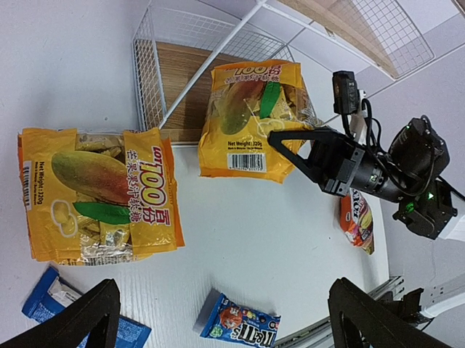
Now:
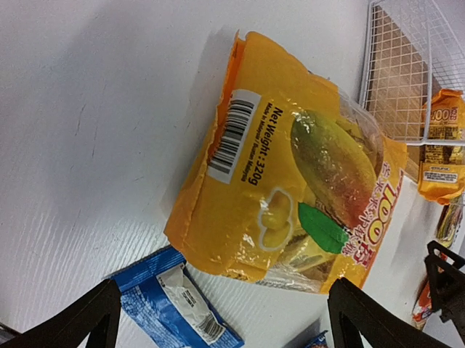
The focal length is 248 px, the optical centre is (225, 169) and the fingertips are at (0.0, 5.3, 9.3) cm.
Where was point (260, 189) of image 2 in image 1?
[45, 204]
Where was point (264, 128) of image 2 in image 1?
[38, 175]
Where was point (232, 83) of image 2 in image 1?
[22, 161]
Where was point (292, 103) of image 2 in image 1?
[46, 155]
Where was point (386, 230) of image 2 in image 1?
[171, 191]
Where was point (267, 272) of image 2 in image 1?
[82, 251]
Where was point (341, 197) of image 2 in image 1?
[104, 187]
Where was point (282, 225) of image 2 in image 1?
[67, 219]
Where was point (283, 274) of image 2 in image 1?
[94, 249]
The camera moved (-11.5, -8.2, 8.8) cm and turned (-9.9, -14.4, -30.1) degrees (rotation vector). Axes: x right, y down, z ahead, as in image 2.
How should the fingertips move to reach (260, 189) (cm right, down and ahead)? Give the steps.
Same point in image 1: (45, 204)
Lens distortion: too large to triangulate
Depth by eye ≈ 11.9 cm
Right of the camera = (x − centre x) × depth / focal length = (260 − 225) × 11.9 / 248 = 1.7 cm
Down from the camera = (y − centre y) × depth / focal length = (189 − 169) × 11.9 / 248 = 1.0 cm
Offset = (right, down, depth) − fingertips = (1.7, 1.0, 11.9) − (0.0, 5.3, 9.3) = (1.7, -4.3, 2.6) cm
If I closed now, would that point be between the fingertips? no
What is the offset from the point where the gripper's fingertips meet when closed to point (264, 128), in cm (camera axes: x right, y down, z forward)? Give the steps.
Same point in image 1: (38, 175)
Lens distortion: too large to triangulate
Depth by eye ≈ 12.1 cm
Right of the camera = (x − centre x) × depth / focal length = (264 − 225) × 12.1 / 248 = 1.9 cm
Down from the camera = (y − centre y) × depth / focal length = (128 − 169) × 12.1 / 248 = -2.0 cm
Offset = (right, down, depth) − fingertips = (1.9, -2.0, 12.1) − (0.0, 5.3, 9.3) = (1.9, -7.3, 2.8) cm
If I closed now, would that point be between the fingertips? no
